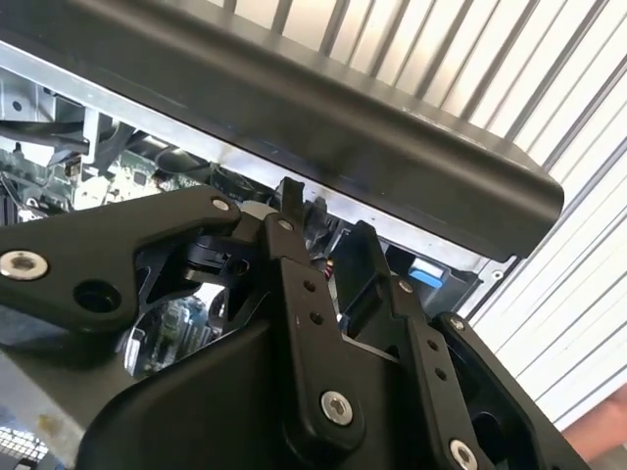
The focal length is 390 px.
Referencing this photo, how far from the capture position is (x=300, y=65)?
0.151 meters

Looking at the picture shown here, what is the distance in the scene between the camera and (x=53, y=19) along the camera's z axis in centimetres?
14.9

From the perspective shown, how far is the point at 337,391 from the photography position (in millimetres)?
68

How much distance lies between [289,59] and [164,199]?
0.083 m

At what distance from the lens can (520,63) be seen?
27.2 cm

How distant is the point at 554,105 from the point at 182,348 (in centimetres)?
43.5

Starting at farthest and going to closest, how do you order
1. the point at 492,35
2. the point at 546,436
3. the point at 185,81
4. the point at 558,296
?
1. the point at 558,296
2. the point at 492,35
3. the point at 185,81
4. the point at 546,436

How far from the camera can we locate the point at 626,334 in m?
0.370

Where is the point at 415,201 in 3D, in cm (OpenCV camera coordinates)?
(4.3, -1.3, 16.0)

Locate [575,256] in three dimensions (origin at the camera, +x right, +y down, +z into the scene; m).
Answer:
(0.233, 0.020, 0.339)

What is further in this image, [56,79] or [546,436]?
[56,79]

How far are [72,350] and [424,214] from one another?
13.5 cm

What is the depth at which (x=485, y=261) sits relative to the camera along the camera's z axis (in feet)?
0.558

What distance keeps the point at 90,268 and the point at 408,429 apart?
0.068 metres

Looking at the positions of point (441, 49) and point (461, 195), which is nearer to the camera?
point (461, 195)

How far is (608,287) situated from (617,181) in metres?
0.105

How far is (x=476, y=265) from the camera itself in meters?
0.172

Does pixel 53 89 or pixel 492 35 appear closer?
pixel 53 89

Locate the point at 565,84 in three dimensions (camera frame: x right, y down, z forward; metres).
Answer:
(0.181, -0.106, 0.274)

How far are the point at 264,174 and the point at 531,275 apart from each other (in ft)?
0.985

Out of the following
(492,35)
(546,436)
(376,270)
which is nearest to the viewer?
(546,436)

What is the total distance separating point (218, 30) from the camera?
0.491 feet

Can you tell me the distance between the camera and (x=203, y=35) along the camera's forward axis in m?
0.148
